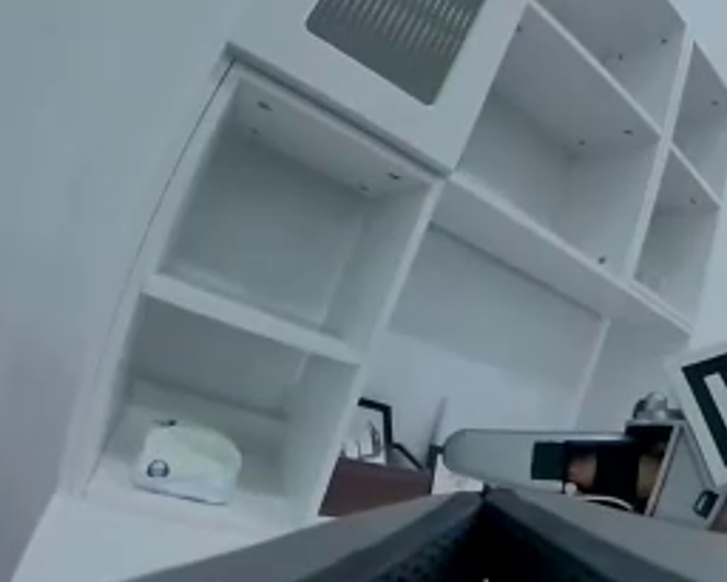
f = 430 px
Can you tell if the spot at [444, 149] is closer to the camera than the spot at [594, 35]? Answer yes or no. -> Yes.
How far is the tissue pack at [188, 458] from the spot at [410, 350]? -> 44.2 centimeters.
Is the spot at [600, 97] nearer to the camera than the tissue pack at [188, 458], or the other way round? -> The tissue pack at [188, 458].
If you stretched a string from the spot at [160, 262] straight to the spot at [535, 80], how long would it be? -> 69.2 centimeters.
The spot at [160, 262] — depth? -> 48.6 centimeters.
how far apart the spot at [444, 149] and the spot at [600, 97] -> 40.3 centimeters.
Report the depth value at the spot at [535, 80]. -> 70.8 centimeters.
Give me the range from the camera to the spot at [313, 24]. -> 44.4 centimeters.
